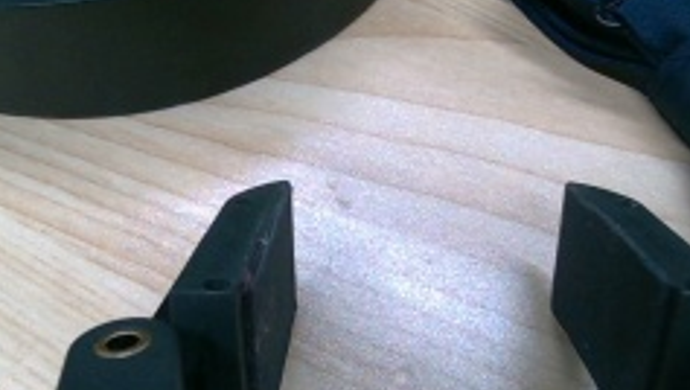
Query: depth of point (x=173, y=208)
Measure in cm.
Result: 12.0
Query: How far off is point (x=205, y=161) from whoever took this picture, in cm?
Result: 12.6
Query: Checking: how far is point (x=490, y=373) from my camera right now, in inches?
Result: 4.0
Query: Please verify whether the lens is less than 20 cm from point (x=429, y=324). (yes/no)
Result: yes
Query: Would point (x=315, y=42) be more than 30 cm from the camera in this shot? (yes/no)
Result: no
